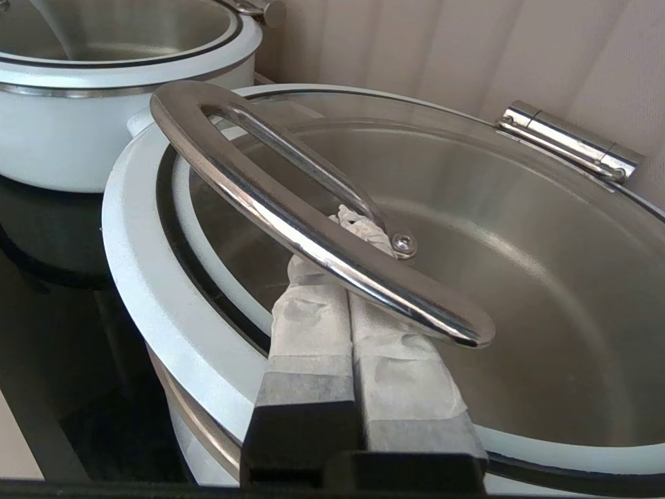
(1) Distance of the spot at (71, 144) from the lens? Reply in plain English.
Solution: 38.1 centimeters.
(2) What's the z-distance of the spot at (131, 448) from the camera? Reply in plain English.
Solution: Roughly 26.0 centimeters.
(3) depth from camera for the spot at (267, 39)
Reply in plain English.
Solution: 62.5 centimeters, roughly.
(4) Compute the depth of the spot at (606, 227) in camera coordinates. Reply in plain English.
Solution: Looks like 30.2 centimeters.
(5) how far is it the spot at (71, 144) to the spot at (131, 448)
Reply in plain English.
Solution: They're about 26.9 centimeters apart.
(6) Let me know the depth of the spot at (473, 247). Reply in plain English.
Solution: Roughly 34.7 centimeters.
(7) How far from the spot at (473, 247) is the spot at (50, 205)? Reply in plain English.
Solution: My estimate is 38.3 centimeters.
